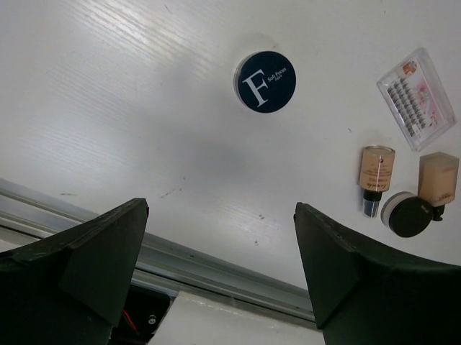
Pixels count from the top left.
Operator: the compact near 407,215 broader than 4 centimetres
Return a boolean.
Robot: True
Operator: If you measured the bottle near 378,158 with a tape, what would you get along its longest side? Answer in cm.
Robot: It's about 9.7 centimetres long.
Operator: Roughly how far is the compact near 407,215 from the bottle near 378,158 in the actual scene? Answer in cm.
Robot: Close to 11.1 centimetres.
